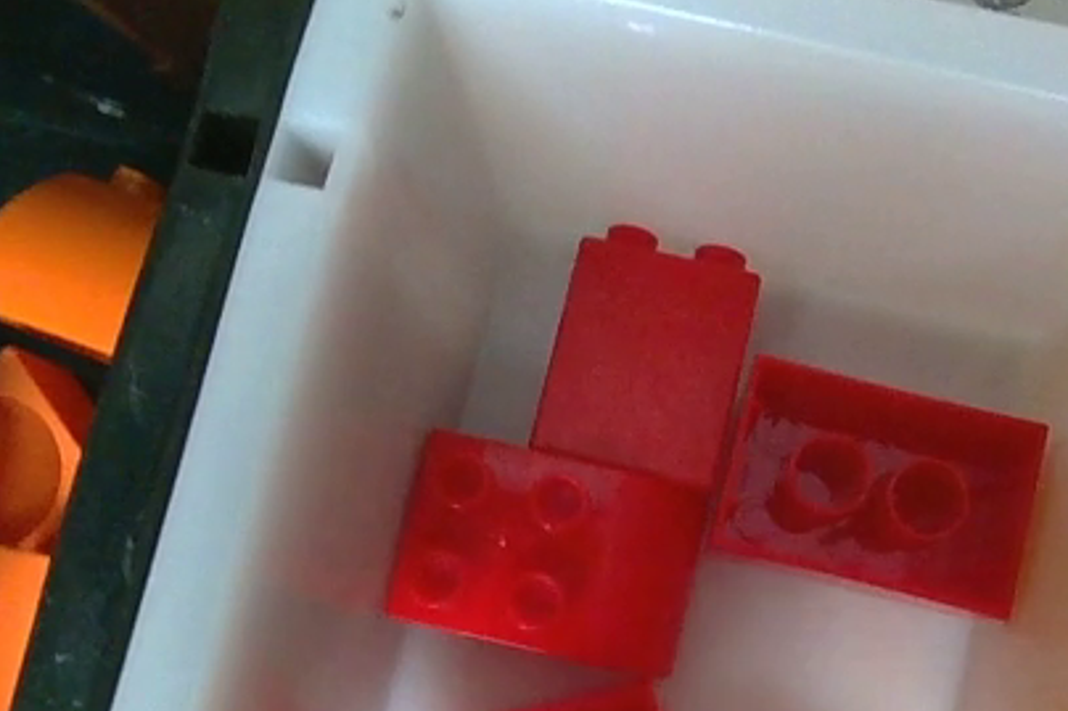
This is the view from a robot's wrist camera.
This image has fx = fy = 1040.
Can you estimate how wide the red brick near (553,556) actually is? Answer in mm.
Approx. 31 millimetres

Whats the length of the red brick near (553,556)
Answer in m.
Approx. 0.047 metres

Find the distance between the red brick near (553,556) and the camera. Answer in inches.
Approx. 6.4 inches

